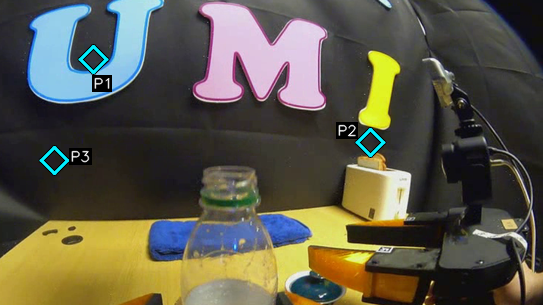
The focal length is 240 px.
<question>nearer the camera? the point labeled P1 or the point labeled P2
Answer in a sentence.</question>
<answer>I'd say the point labeled P1.</answer>
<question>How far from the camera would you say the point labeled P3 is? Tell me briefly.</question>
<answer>Depth: 13.9 inches.</answer>
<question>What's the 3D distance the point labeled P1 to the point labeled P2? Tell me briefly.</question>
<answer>Roughly 32.7 inches.</answer>
